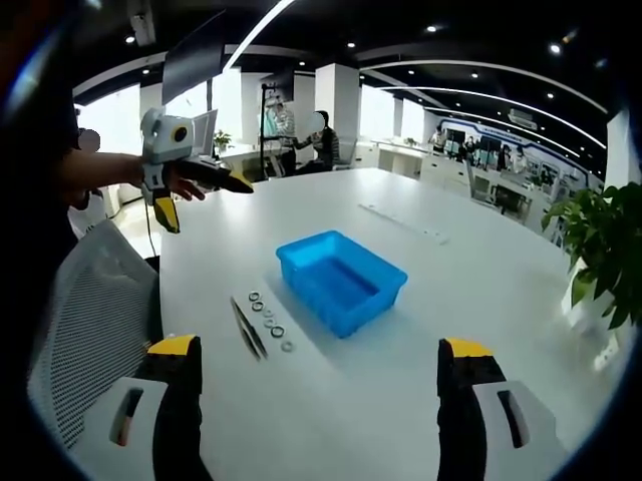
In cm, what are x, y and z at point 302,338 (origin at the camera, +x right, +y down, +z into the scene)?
(-2.6, 11.5, 24.4)

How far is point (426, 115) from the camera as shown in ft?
16.532

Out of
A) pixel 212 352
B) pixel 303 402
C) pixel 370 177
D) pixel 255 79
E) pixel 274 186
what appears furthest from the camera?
pixel 255 79

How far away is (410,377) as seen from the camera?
192mm

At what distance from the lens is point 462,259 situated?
40.4cm

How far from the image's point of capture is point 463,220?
0.601m

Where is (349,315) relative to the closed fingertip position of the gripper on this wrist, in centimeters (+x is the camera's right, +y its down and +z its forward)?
(2.4, 1.3, 8.9)

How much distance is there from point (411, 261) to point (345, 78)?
15.687 ft

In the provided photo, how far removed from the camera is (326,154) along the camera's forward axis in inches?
92.79

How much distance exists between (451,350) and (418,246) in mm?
400

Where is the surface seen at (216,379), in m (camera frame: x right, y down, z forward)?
(-0.119, 0.150, 0.179)

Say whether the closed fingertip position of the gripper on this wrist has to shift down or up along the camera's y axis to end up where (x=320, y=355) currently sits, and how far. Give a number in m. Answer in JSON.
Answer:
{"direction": "down", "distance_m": 0.067}

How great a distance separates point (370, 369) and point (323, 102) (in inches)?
190.58

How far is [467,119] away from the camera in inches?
167.91

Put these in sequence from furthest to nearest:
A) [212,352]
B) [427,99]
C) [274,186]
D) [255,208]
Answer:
[427,99]
[274,186]
[255,208]
[212,352]

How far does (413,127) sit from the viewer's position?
16.513ft

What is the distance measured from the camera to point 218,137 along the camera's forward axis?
8.637 ft

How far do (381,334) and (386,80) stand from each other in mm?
5805

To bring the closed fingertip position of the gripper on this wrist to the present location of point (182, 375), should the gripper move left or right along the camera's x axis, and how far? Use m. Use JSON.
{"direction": "left", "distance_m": 0.064}

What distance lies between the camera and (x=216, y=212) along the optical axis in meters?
0.579

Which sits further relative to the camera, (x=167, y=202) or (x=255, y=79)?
(x=255, y=79)

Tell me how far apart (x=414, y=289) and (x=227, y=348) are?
0.967 ft

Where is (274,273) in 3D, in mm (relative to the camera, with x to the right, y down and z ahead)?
(-83, 48, 354)

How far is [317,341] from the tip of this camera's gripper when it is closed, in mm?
128

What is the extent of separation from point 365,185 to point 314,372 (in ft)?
2.620

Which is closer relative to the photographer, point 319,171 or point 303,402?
point 303,402

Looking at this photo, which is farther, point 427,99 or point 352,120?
point 427,99
